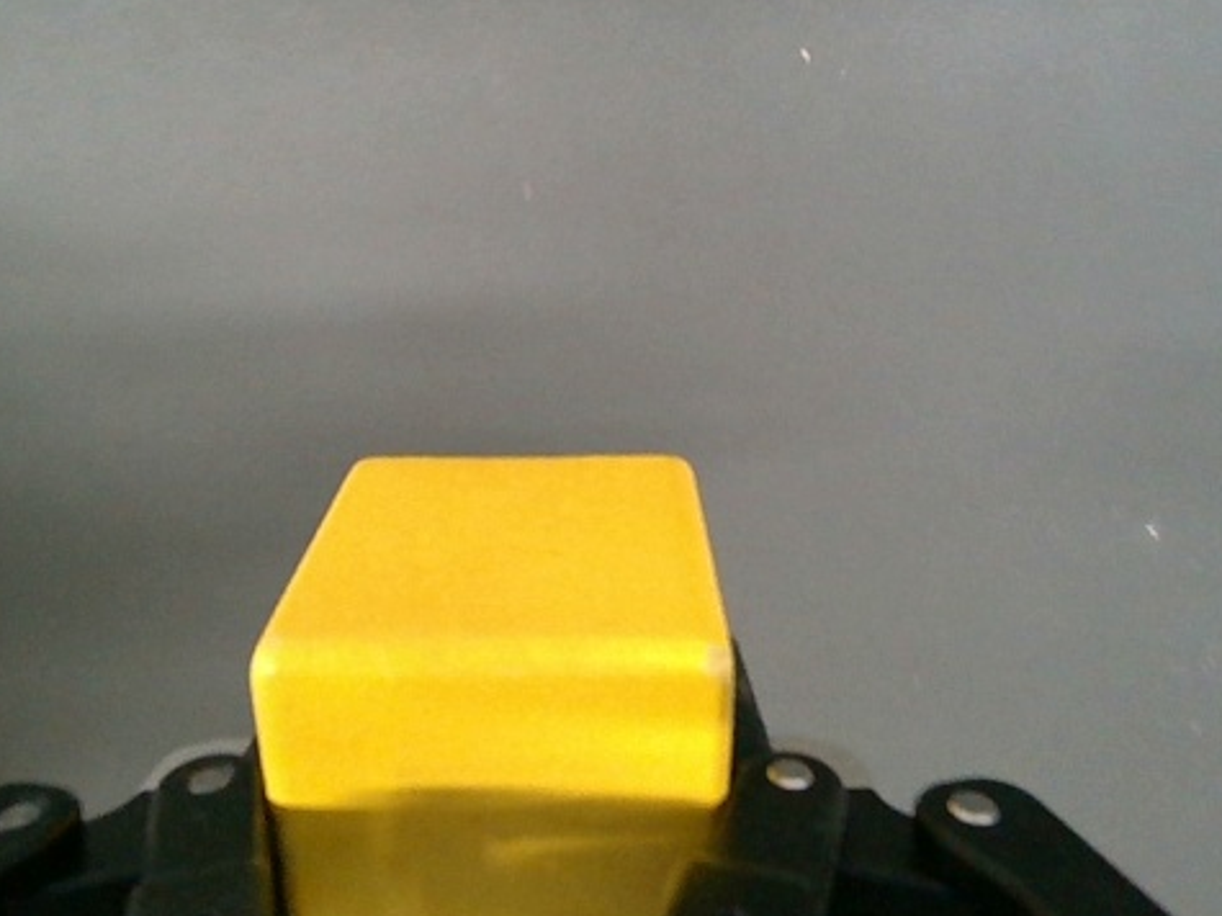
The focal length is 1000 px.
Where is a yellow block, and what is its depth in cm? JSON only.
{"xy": [492, 675], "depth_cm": 9.7}
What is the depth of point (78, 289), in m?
0.479
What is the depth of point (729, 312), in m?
0.437
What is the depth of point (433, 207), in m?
0.443
